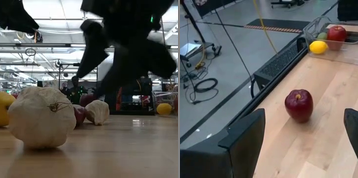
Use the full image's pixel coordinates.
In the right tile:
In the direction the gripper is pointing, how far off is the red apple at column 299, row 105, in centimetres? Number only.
24

